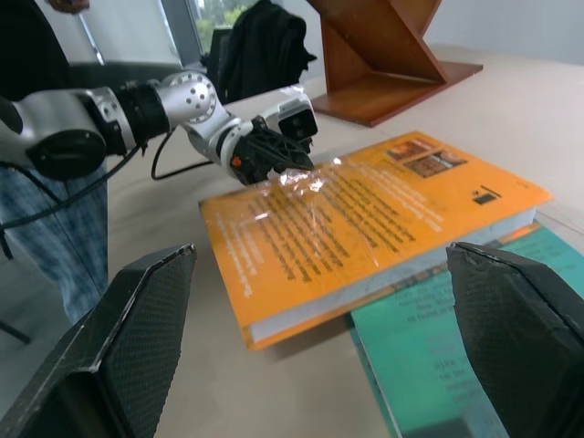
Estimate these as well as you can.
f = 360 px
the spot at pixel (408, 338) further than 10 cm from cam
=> yes
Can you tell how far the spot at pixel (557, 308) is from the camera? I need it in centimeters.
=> Estimated at 6.3 cm.
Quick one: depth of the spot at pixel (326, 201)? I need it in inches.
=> 11.4 in, roughly.
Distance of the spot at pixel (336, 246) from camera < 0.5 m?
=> yes
